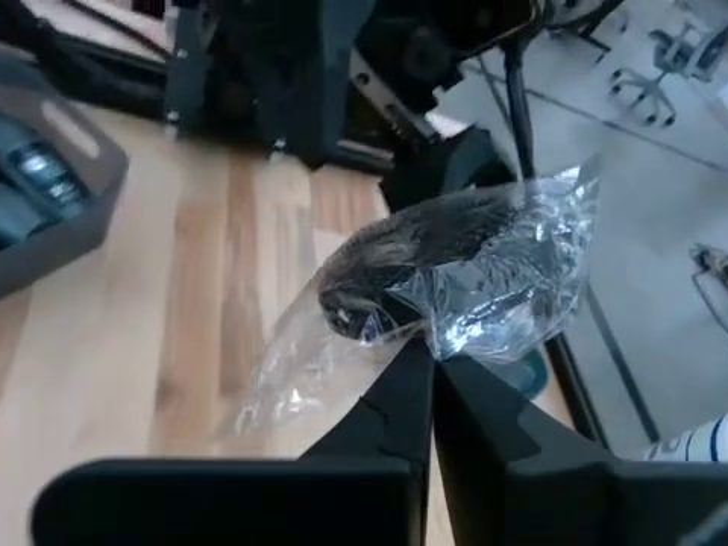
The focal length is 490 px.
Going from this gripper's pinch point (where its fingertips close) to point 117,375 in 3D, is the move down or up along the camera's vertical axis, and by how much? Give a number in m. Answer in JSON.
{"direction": "down", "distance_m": 0.052}

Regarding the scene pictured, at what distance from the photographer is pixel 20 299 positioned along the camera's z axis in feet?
1.15

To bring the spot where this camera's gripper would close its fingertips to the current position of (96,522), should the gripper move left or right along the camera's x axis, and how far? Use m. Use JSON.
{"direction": "left", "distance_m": 0.035}

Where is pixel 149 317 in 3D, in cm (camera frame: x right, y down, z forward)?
(-16.4, 3.4, 38.3)

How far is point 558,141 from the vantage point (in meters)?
3.15

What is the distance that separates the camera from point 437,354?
9.7cm

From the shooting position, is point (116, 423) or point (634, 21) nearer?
point (116, 423)

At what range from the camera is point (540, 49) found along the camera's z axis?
403.2cm

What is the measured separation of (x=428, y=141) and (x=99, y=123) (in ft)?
1.21

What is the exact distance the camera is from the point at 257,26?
7.57 inches

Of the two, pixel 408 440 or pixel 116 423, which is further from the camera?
pixel 116 423

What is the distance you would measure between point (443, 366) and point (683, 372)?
2.63m

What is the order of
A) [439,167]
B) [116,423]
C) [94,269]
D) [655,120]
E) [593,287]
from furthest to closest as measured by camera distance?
[655,120] > [593,287] > [94,269] > [116,423] > [439,167]

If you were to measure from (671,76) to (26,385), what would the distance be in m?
5.80

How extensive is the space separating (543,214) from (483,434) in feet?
0.22

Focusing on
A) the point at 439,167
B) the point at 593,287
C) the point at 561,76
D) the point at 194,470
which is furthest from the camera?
the point at 561,76

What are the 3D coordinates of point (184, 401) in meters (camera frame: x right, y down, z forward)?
(-0.129, 0.092, 0.357)

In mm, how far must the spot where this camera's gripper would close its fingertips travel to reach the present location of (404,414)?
40

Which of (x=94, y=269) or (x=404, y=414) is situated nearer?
(x=404, y=414)

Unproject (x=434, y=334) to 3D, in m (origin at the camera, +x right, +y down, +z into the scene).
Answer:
(0.014, 0.013, 0.100)

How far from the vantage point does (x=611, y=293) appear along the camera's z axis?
2.36m

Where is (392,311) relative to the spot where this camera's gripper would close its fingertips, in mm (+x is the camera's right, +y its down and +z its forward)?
(-8, -11, 2)

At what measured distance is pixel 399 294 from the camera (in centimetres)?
10.9

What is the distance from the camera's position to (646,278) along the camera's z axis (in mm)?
2597

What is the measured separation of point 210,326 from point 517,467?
1.224 feet

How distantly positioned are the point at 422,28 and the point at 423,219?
143 millimetres

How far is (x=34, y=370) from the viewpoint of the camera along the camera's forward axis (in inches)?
12.95
